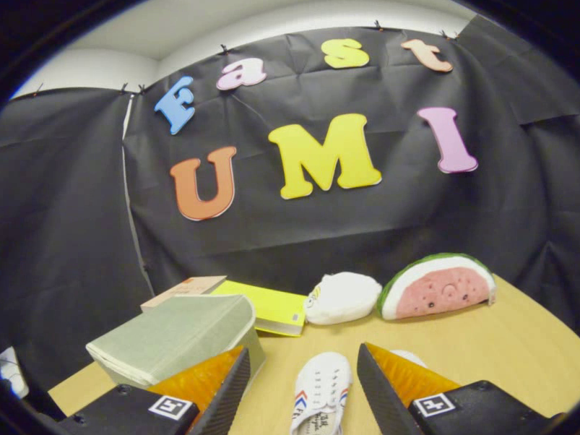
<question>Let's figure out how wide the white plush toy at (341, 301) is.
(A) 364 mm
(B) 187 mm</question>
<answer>B</answer>
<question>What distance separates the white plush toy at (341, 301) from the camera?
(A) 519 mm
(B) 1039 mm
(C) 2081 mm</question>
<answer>A</answer>
